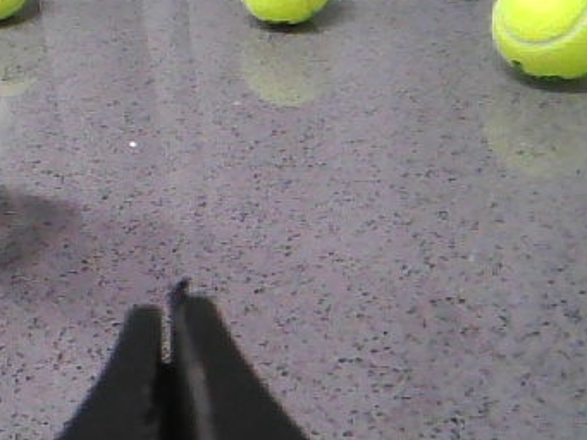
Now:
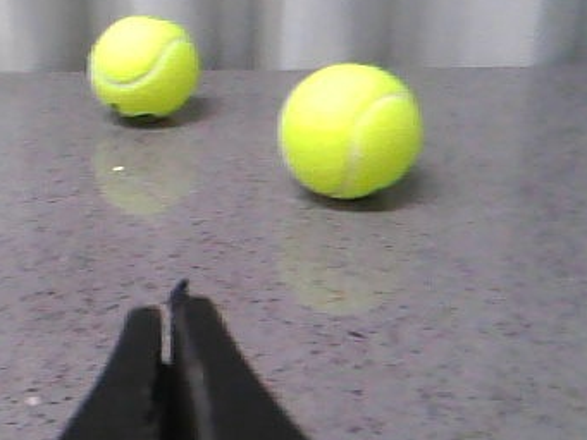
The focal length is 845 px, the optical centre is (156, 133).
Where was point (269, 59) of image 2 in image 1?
out of view
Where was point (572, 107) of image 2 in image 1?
out of view
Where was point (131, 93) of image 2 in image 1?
[538, 53]
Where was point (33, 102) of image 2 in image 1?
[416, 39]
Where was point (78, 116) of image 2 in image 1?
[467, 64]
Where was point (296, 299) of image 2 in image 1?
out of view
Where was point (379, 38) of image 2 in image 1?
out of view
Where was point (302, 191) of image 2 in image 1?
out of view
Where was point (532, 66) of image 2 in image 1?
out of view
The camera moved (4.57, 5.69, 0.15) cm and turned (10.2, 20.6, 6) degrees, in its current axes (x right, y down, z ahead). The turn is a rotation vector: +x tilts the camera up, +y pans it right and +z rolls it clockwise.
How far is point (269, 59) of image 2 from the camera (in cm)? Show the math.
In image 1: out of view, so can't triangulate
Depth by eye ≈ 66.9 cm
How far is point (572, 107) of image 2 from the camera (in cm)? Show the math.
In image 1: out of view, so can't triangulate
Depth by eye ≈ 55.5 cm
